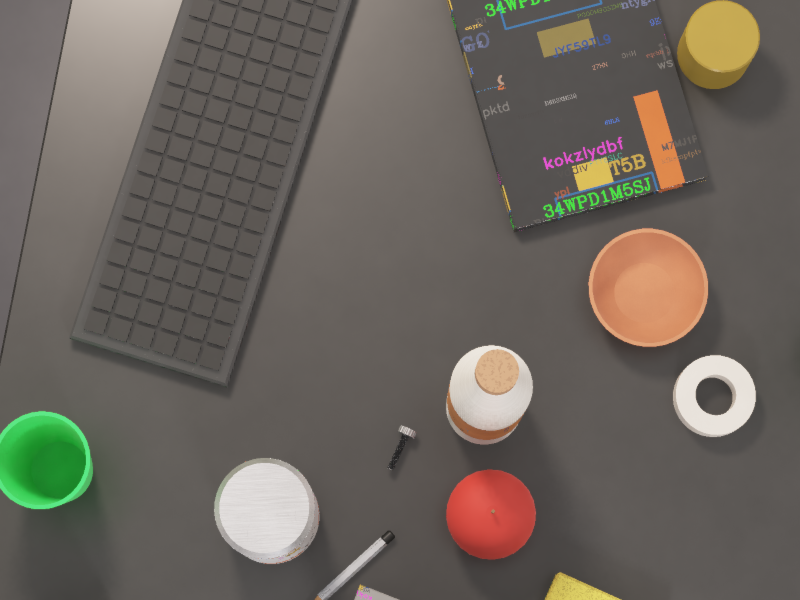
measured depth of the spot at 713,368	1.75 m
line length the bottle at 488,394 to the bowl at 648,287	0.27 m
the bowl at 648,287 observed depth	1.78 m
